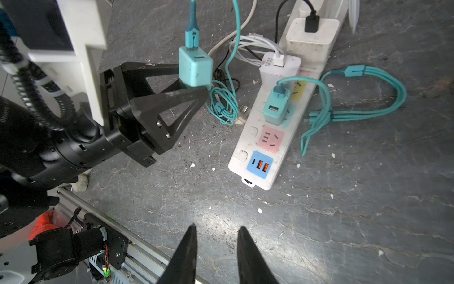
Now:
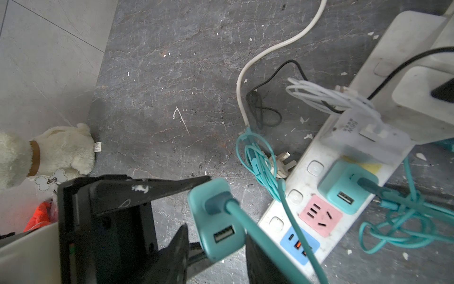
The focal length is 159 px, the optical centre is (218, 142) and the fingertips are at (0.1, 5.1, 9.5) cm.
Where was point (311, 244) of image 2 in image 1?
[267, 161]
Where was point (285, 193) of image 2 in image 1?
[245, 130]
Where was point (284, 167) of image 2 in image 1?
[243, 115]
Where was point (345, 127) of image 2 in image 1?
[265, 63]
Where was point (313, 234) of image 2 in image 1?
[267, 153]
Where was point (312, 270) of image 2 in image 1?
[270, 180]
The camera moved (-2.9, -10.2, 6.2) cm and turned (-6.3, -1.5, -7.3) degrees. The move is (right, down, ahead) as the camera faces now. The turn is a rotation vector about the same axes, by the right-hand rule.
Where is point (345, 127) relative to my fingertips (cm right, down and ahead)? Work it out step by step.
Same point in image 1: (265, 63)
Lens distortion: small, but non-square pixels can throw off triangulation
Depth ≈ 14.1 cm
Right of the camera = (x − centre x) × depth / focal length = (345 − 218) × 14.1 / 159 = 11.3 cm
Down from the camera = (y − centre y) × depth / focal length = (127 − 142) × 14.1 / 159 = -1.3 cm
From the fingertips = (right, down, depth) − fingertips = (11.3, -1.3, 14.1) − (0.1, 5.1, 9.5) = (11.2, -6.4, 4.6) cm
Is that point where the fingertips would close? no
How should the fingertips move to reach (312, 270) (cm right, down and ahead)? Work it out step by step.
Same point in image 1: (270, 180)
Lens distortion: small
With the camera's turn undone = (270, 180) rotated by (6.3, 1.5, 7.3) degrees = (269, 169)
Shift in y = 169 − 270 = -101 px
Pixels from centre = 169 − 142 = 27 px
Depth = (focal length × move down − pixels from centre × move ahead) / shift = (159 × (-10.2) − 27 × 6.2) / (-101) = (-1621.8 − 167.4) / (-101) = -1789.2 / (-101) = 17.7 cm
Right of the camera ≈ 10.5 cm
Down from the camera ≈ 13.4 cm
From the fingertips = (right, down, depth) − fingertips = (10.5, 13.4, 17.7) − (0.1, 5.1, 9.5) = (10.4, 8.3, 8.2) cm
Is that point where the fingertips would close? no
